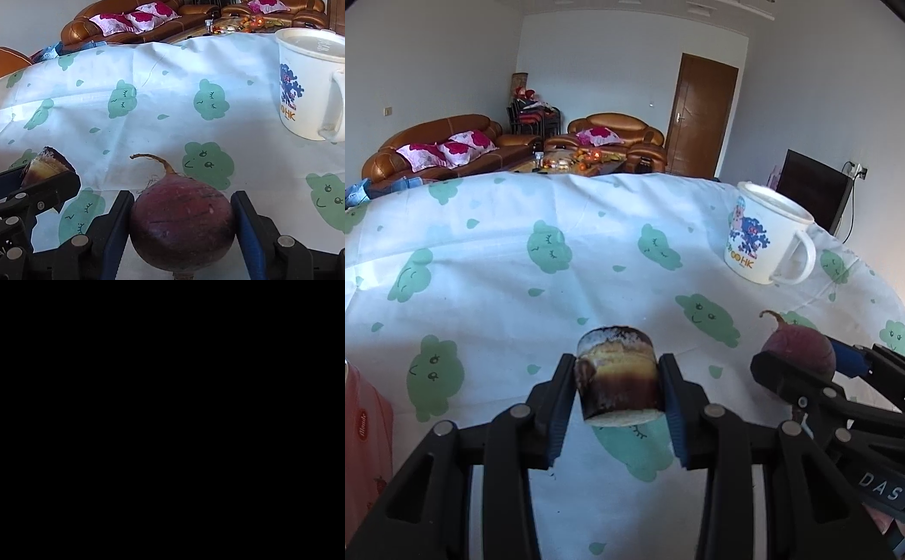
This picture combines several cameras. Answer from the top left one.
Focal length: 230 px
Query: does the point at (x=287, y=31) sit further than 4.8 in away from the lens
Result: Yes.
Query: how far away is the dark red round root vegetable at (x=182, y=223) from the camera in this shot
Roughly is fine.
Result: Close to 3 in.
Query: Quick check: how far is the dark red round root vegetable at (x=182, y=223) from the point at (x=85, y=5)? Roughly is fine.
Result: The distance is about 122 in.
Query: which one closer to camera, the point at (x=287, y=210) or the point at (x=238, y=5)?
Result: Looks like the point at (x=287, y=210).
Query: Going by depth from the camera, is the point at (x=226, y=69) the nearer one relative to the white lidded mug at (x=317, y=88)?
Result: No.
Query: What's the range from the camera to the point at (x=144, y=180)? Roughly is fine.
Result: Maybe 8 in.
Query: Give me the depth of the point at (x=85, y=5). Roughly is fine.
Result: About 95 in from the camera.
